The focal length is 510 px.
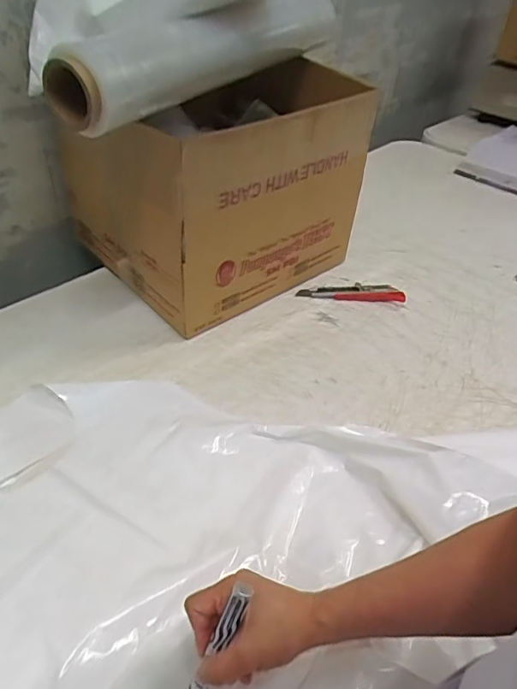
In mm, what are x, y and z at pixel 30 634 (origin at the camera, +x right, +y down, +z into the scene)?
(-196, 250, 437)

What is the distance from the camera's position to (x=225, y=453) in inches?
23.32

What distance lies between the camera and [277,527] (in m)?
0.533

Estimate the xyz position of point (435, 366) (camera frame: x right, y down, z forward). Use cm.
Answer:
(25.6, 3.2, 73.4)

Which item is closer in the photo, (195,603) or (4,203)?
(195,603)

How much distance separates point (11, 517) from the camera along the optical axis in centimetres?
51.2

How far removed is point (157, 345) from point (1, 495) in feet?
0.891

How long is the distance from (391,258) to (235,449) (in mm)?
522

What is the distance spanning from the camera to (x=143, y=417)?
0.623 meters

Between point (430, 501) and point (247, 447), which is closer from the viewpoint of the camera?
point (430, 501)

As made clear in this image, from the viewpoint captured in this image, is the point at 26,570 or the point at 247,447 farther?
the point at 247,447

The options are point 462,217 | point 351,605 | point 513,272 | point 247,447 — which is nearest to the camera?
point 351,605

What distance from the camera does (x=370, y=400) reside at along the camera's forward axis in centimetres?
66.6

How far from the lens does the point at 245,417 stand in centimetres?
63.2

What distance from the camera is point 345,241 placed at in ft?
2.861

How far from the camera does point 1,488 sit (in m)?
0.533

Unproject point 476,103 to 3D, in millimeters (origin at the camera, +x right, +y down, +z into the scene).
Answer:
(607, -672, 1414)

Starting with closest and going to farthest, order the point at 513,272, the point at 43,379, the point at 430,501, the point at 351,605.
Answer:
the point at 351,605 → the point at 430,501 → the point at 43,379 → the point at 513,272

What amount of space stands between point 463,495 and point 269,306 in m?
0.400

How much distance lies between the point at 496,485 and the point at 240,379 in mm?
328

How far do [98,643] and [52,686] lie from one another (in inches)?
1.73

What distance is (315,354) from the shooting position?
2.447 ft

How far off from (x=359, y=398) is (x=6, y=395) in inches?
17.73
